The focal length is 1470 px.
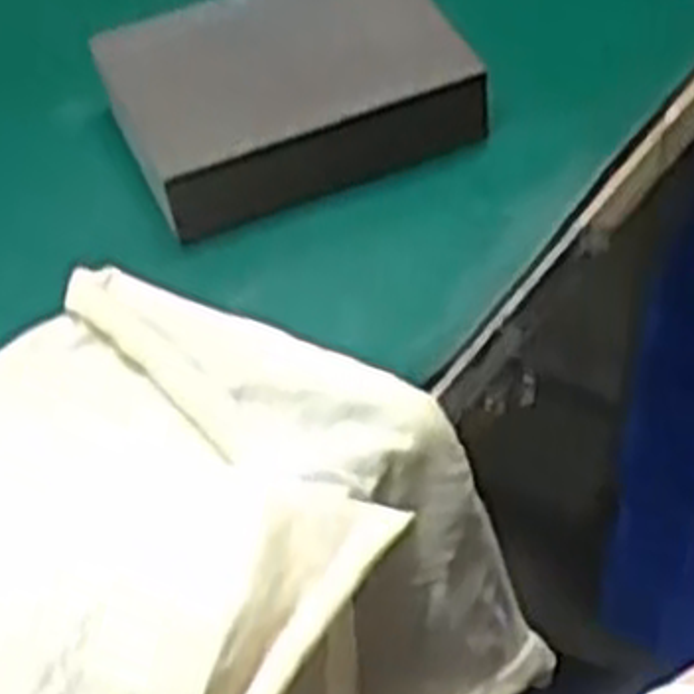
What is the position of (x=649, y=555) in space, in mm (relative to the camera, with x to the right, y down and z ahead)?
(214, 147, 1024)

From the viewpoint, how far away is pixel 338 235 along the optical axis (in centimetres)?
42.5

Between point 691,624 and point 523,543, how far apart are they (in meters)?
0.296

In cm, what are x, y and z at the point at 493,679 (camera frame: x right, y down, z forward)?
(4.3, 9.8, 42.9)

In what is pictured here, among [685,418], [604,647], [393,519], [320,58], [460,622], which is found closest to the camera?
[393,519]

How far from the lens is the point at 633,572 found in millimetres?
1044

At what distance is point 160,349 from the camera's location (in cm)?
38.7

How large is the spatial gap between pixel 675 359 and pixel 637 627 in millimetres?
289

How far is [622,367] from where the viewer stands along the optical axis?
1135 millimetres

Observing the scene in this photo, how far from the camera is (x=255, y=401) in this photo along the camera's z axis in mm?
376

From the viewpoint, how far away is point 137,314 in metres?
0.395

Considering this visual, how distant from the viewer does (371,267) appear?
0.422m

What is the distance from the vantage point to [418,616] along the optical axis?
0.402 metres

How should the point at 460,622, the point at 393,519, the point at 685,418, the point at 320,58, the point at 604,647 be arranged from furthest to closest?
the point at 604,647, the point at 685,418, the point at 320,58, the point at 460,622, the point at 393,519

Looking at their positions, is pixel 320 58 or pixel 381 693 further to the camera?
pixel 320 58

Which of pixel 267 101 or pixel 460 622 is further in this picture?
pixel 267 101

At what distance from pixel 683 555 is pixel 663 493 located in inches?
2.37

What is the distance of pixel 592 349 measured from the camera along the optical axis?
3.689 feet

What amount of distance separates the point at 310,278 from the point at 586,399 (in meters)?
0.776

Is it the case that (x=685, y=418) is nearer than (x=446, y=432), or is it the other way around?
(x=446, y=432)

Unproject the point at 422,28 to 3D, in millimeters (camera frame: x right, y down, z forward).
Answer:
(22, -92, 438)

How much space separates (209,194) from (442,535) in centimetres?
11.6

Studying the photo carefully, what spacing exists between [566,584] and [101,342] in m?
1.020
